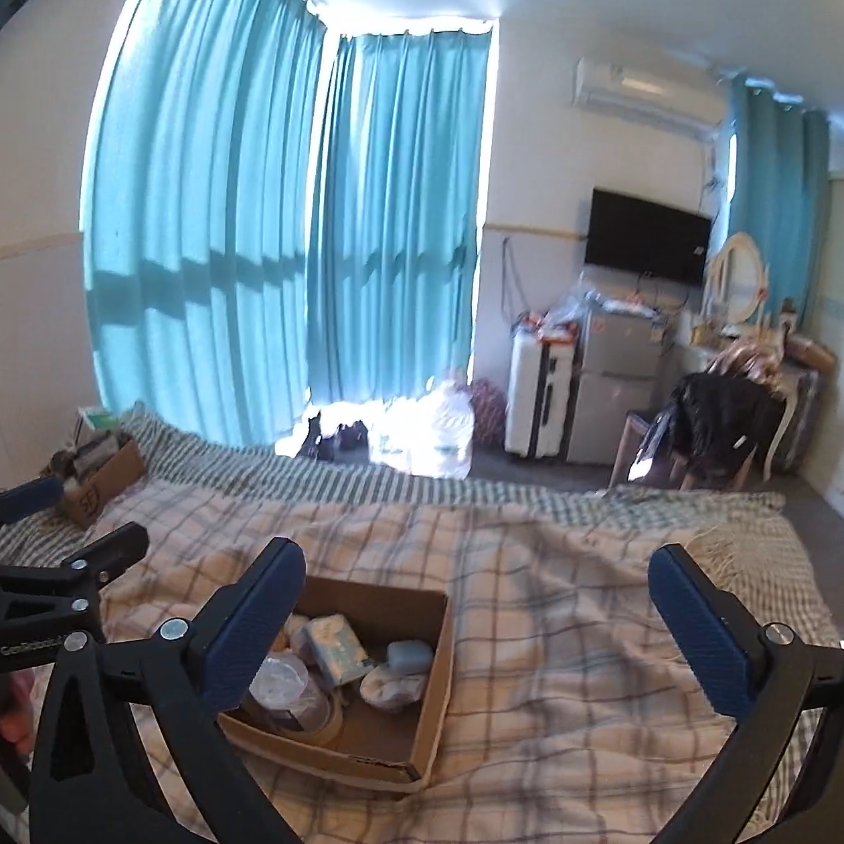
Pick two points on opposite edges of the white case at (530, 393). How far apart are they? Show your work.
Real span ~ 28.5 cm
Endpoints: (509, 392), (568, 397)
Span in pixels = sqrt((568 - 509)**2 + (397 - 392)**2) = 59 px
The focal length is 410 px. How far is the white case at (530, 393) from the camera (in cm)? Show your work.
Depth = focal length * real span / span in pixels = 410 * 28.5 / 59 = 198.1 cm
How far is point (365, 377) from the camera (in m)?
2.420
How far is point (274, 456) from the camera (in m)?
0.744
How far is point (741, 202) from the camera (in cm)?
178.8
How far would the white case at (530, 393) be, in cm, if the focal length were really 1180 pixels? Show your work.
Depth = focal length * real span / span in pixels = 1180 * 28.5 / 59 = 570.0 cm
